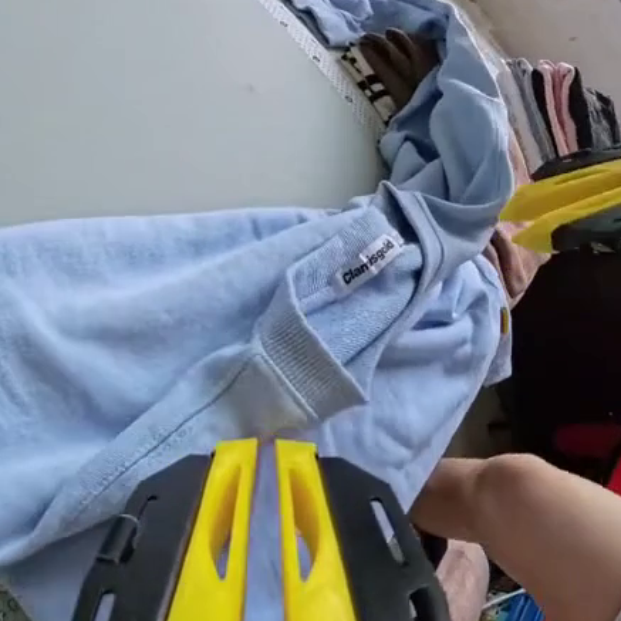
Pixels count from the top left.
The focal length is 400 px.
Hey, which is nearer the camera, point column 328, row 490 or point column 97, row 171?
point column 328, row 490
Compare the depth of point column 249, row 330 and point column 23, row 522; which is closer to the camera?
point column 23, row 522
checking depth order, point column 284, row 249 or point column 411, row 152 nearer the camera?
point column 284, row 249
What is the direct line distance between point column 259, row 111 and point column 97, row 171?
18.4 centimeters
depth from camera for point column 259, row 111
38.5 centimeters
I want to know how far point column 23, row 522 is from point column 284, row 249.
24.0 centimeters
